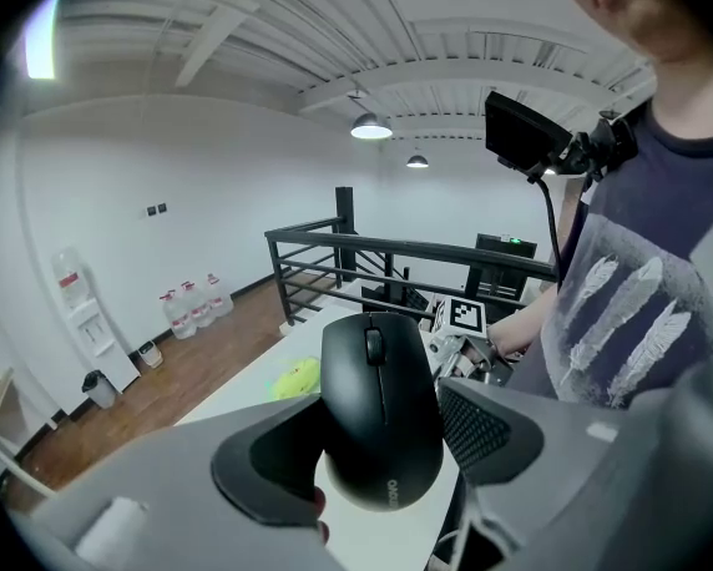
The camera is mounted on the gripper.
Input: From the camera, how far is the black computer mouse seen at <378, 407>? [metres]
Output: In camera coordinates, the black computer mouse seen at <378, 407> has a depth of 0.09 m.
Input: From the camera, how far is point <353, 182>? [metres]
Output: In camera coordinates, point <353, 182> has a depth of 4.35 m.
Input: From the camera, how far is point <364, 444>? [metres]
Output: In camera coordinates, point <364, 444> has a depth of 0.08 m.
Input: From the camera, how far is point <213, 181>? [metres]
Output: In camera coordinates, point <213, 181> has a depth of 1.87 m.
